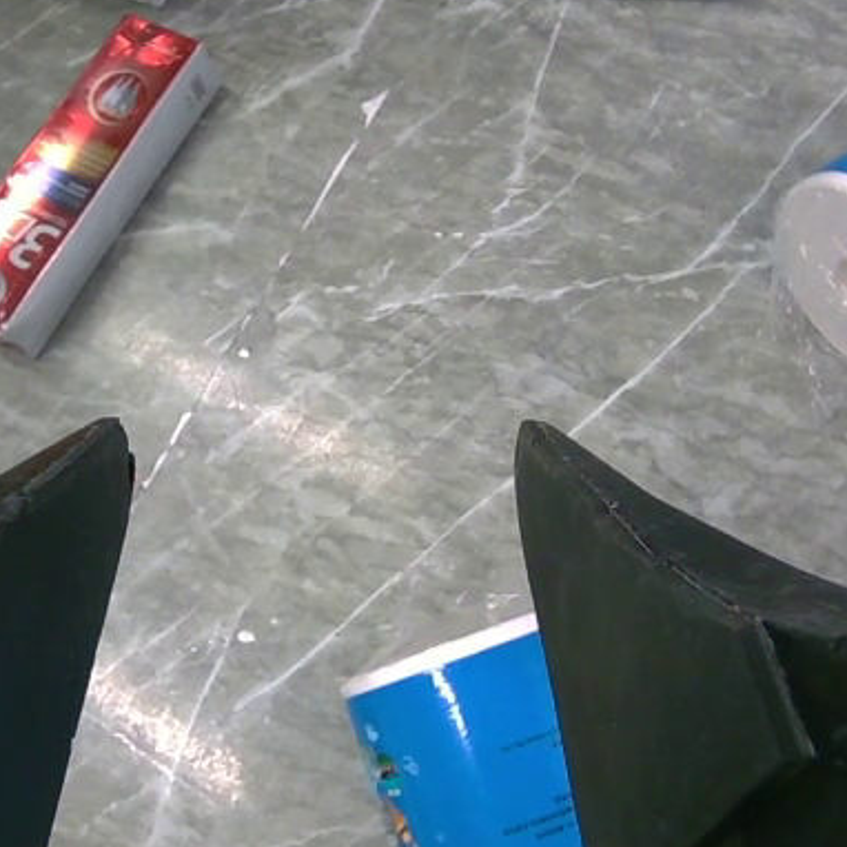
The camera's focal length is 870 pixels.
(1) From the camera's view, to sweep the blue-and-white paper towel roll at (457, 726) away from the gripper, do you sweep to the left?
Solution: no
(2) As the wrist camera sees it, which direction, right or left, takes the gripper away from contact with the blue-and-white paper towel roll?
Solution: left
